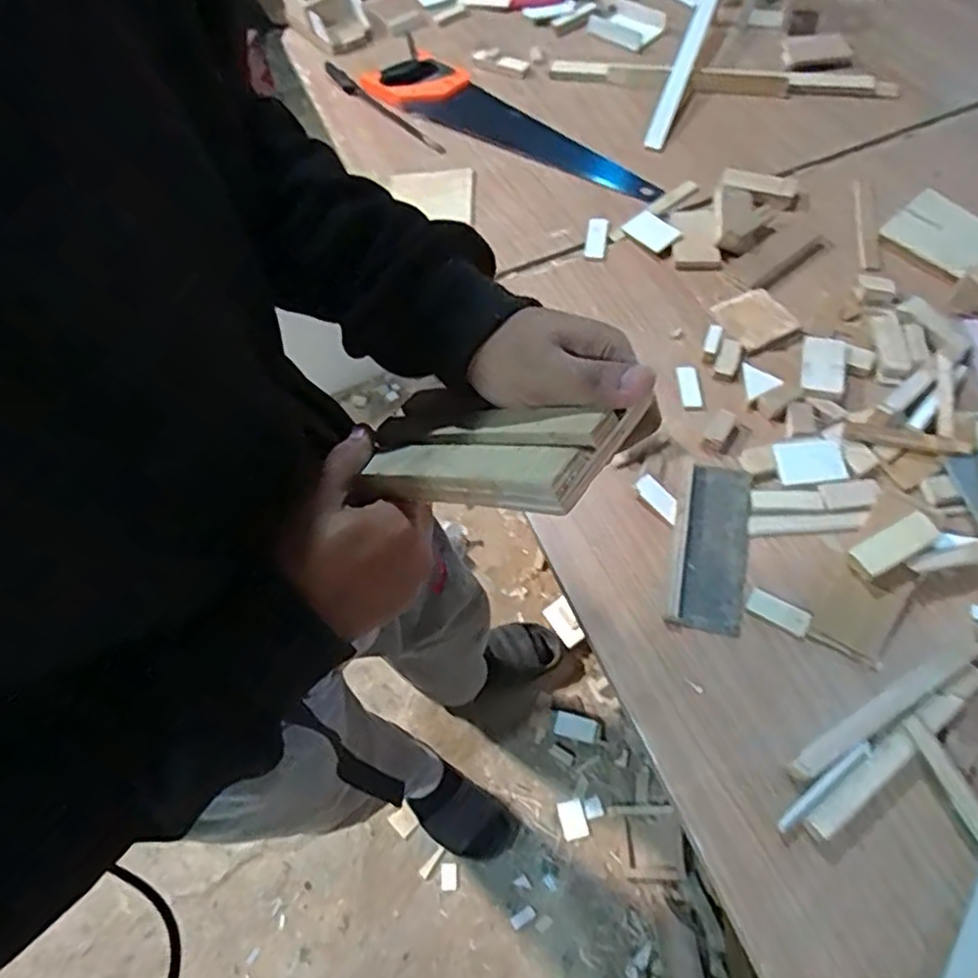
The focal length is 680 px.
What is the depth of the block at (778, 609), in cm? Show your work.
Endpoints: (746, 598), (809, 628)
Real size ≈ 6.4 cm
Apparent size = √((809 − 746)² + (628 − 598)²) = 70 px
Distance from the camera = focal length × real size / apparent size = 680 × 6.4 / 70 = 62.2 cm
